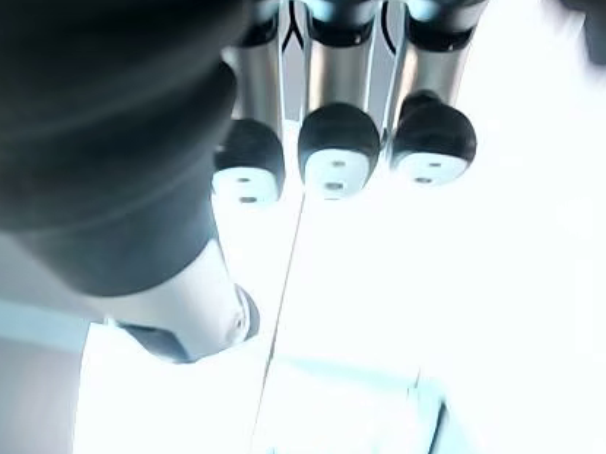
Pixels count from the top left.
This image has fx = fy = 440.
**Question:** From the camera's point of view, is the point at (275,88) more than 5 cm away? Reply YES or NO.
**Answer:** YES.

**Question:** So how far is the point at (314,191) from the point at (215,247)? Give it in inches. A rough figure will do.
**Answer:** Roughly 2 in.

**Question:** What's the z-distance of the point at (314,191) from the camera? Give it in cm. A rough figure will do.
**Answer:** Roughly 15 cm.

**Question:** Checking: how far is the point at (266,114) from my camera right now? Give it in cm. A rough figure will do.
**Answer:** Roughly 14 cm.

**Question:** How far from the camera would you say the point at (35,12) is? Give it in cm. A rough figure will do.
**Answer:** Roughly 5 cm.

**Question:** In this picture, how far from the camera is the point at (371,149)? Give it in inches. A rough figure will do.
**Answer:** Roughly 5 in.

